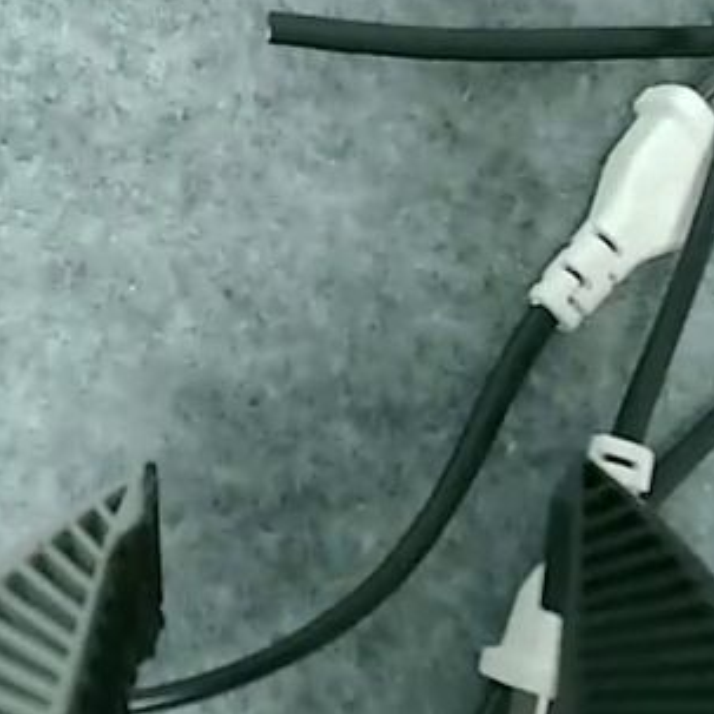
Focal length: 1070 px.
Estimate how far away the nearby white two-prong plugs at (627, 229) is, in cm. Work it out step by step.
True size ≈ 3.5 cm
Edge pixels: (573, 327), (702, 96)
Size in pixels = √((702 - 573)² + (327 - 96)²) = 265 px
Depth = focal length · true size / size in pixels = 1070 · 3.5 / 265 = 14.1 cm
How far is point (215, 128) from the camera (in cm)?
14.1
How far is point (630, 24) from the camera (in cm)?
15.0
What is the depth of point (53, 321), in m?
0.135
